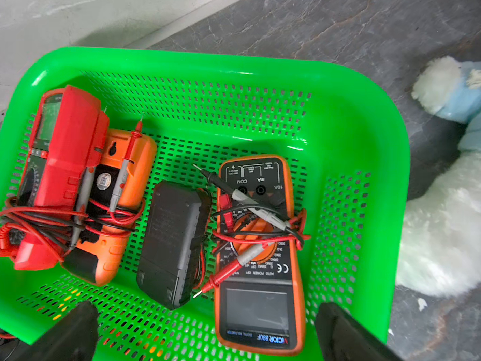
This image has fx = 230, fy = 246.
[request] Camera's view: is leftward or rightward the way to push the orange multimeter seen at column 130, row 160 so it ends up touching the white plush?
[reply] rightward
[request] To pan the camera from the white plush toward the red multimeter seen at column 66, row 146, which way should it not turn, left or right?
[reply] right
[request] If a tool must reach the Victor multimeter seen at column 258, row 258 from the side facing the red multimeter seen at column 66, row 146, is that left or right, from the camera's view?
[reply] left
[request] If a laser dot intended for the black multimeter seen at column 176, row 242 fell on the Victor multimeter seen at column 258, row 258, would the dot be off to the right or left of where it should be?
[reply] right
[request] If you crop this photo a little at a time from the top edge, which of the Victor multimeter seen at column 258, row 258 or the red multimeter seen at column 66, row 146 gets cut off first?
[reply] the red multimeter
